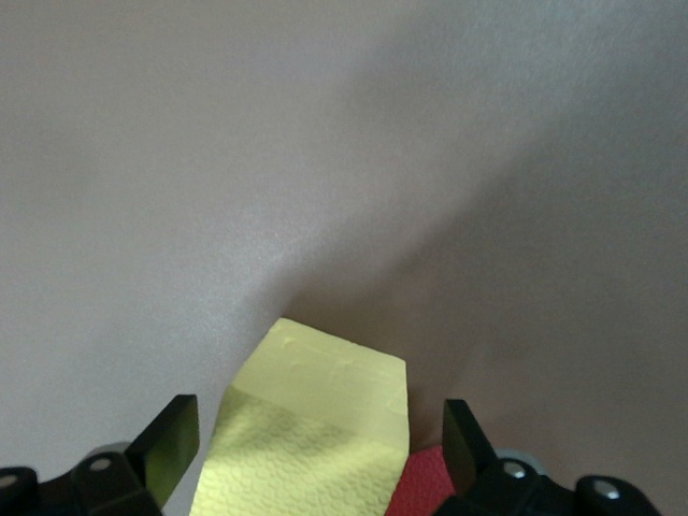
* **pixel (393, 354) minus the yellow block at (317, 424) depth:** 6 cm.
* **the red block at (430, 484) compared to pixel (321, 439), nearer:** Pixel (321, 439).
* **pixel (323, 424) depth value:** 12 cm.
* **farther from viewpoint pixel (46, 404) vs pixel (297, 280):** Pixel (46, 404).
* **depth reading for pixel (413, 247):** 17 cm.
